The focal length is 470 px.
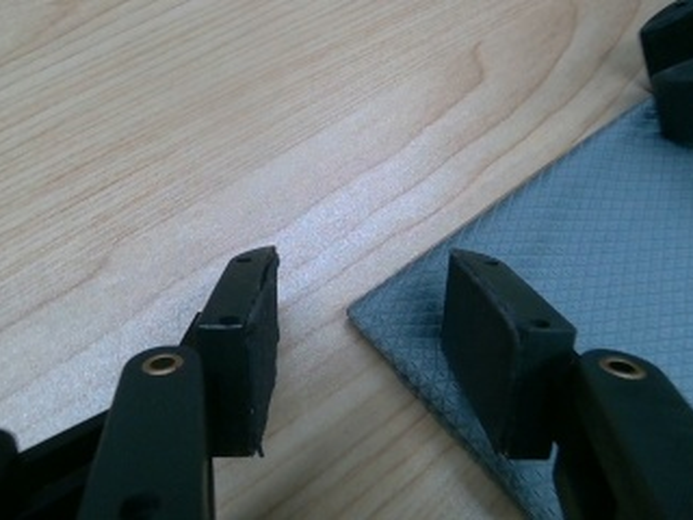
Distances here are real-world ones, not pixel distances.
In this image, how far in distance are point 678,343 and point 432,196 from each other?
66mm

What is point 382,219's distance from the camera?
0.417ft

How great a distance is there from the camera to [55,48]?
0.142 m

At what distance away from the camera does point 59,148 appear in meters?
0.126

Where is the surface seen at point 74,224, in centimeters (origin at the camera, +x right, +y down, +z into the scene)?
(-7.0, -0.9, 11.6)

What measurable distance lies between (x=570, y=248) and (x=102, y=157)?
0.408ft

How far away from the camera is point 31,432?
0.094 metres

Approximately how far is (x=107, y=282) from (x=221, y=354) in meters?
0.058

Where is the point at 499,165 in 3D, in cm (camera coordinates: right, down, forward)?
(4.4, -2.7, 13.9)

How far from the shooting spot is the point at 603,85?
0.159 metres

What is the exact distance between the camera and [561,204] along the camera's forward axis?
133mm

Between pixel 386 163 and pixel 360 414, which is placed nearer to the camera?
pixel 360 414

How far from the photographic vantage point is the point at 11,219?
0.376 ft

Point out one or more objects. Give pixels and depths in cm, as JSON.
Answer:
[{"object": "cloth", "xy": [637, 261], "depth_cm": 12.7}]

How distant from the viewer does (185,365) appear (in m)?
0.065

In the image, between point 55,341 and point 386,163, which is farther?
point 386,163

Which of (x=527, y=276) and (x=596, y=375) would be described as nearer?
(x=596, y=375)

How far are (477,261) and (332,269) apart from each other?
0.134ft
